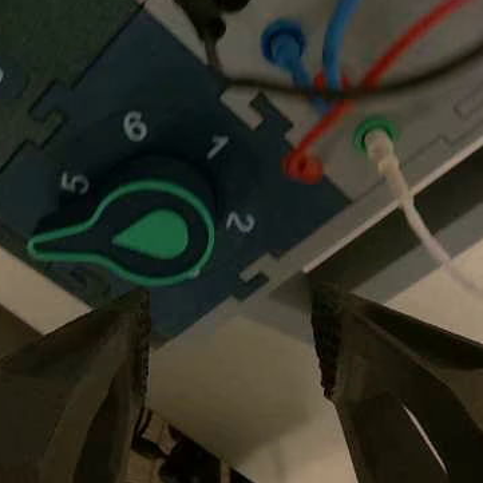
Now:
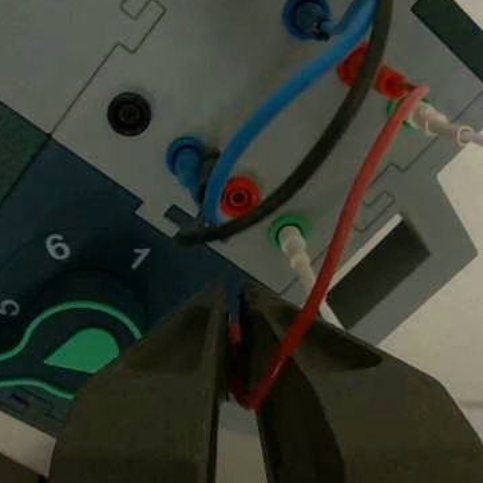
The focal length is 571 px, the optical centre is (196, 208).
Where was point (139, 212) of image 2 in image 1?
[224, 98]
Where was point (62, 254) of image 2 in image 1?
[138, 134]
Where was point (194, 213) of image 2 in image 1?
[281, 105]
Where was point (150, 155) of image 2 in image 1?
[245, 37]
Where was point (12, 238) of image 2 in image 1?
[90, 112]
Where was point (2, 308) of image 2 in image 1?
[71, 184]
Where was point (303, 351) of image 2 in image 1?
on the gripper
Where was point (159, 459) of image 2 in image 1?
on the gripper
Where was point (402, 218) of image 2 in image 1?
out of view
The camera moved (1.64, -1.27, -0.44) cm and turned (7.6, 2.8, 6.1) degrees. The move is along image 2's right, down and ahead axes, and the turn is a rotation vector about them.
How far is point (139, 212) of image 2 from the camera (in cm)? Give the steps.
Match in image 1: (224, 98)
Lens distortion: small
With the camera's turn undone = (224, 98) rotated by (-7.6, -2.8, -6.1) degrees = (188, 174)
Shift in x = 188 - 139 = 49 px
Pixels from centre = 188 - 196 = -8 px
Depth = (focal length · move right - pixels from centre · move ahead) / shift = (571 · 1.64 - (-8) · (-0.44)) / 49 = (936.44 - 3.52) / 49 = 932.92 / 49 = 19.0 cm
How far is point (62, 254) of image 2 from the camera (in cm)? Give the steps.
Match in image 1: (138, 134)
Lens distortion: small
With the camera's turn undone = (138, 134) rotated by (-7.6, -2.8, -6.1) degrees = (107, 218)
Shift in x = 107 - 62 = 45 px
Pixels from centre = 107 - 196 = -89 px
Depth = (focal length · move right - pixels from centre · move ahead) / shift = (571 · 1.64 - (-89) · (-0.44)) / 45 = (936.44 - 39.16) / 45 = 897.28 / 45 = 19.9 cm
